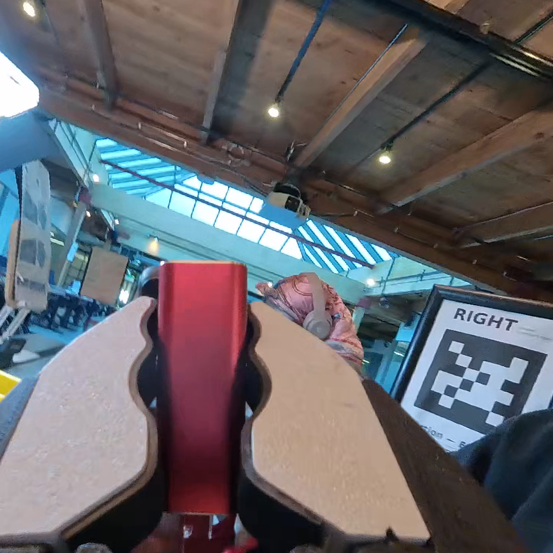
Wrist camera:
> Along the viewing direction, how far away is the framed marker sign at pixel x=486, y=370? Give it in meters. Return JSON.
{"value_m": 0.74}
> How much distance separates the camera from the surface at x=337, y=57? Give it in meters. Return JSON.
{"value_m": 3.82}
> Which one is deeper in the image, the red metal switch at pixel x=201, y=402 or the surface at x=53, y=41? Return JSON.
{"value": "surface at x=53, y=41"}
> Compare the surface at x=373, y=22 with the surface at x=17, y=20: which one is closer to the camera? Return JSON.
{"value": "surface at x=373, y=22"}
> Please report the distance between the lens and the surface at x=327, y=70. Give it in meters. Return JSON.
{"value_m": 3.99}
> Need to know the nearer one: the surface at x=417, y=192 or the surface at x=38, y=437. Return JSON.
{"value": "surface at x=38, y=437"}
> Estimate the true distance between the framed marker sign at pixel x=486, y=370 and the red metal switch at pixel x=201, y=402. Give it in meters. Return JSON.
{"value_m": 0.75}
